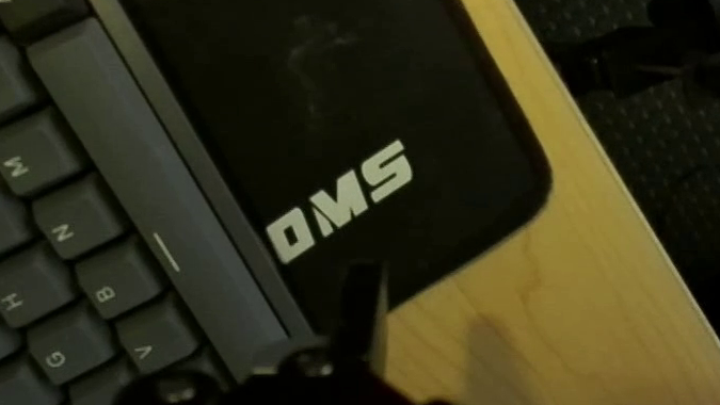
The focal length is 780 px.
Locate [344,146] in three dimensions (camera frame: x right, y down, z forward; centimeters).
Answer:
(-0.4, -1.7, 23.5)

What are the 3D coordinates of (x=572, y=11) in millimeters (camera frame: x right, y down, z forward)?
(283, -256, 1017)

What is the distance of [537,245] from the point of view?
259 mm

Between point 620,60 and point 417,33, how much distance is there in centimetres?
13.3

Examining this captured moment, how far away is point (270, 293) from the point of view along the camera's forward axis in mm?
228

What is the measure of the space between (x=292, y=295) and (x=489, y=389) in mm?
82

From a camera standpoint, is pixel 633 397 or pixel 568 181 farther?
pixel 633 397

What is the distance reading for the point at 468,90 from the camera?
0.236m

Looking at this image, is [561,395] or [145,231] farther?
[561,395]

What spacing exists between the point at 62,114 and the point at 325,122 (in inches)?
2.71

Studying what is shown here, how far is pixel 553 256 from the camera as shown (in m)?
0.261

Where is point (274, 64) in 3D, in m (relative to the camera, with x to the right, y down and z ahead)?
(-0.023, -0.039, 0.225)

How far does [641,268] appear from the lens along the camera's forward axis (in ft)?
0.880

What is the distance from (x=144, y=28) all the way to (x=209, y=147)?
1.40 inches

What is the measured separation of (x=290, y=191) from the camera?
0.775ft

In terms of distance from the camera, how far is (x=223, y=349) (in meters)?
0.221

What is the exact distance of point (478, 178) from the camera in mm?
244

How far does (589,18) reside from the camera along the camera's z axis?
102.4 centimetres

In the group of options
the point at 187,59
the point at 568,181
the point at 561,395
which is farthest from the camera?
the point at 561,395

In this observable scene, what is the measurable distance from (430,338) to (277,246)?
0.203ft

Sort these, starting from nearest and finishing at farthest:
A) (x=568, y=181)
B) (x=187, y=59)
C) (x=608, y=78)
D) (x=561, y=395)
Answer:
(x=187, y=59) < (x=568, y=181) < (x=561, y=395) < (x=608, y=78)

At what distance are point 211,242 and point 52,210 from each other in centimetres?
3.8

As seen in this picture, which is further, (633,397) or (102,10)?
(633,397)
